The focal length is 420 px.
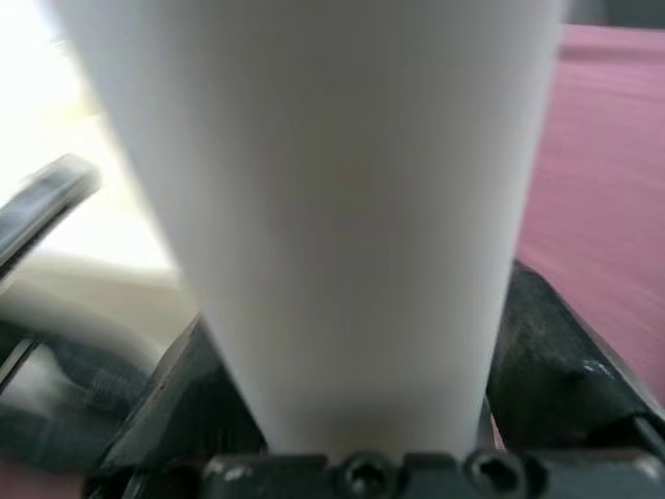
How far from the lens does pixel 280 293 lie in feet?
0.199

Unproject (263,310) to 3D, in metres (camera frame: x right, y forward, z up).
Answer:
(-0.010, 0.063, -0.010)

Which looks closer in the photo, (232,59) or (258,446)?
(232,59)

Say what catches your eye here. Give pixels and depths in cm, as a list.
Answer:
- upright leg [312,209]: 5.3 cm

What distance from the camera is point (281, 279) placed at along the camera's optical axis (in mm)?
59

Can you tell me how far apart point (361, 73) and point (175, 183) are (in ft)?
0.091

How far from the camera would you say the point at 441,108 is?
0.155 ft

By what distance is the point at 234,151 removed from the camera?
5.0cm

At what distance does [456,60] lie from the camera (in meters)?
0.045

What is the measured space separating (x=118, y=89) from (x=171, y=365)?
40mm

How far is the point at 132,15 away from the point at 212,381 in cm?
4.8

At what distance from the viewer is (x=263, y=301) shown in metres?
0.062

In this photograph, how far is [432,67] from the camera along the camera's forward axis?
45mm

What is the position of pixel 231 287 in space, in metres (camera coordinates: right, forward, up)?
(-0.015, 0.062, -0.006)

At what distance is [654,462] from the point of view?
0.183 ft

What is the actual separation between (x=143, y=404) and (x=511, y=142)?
64 millimetres
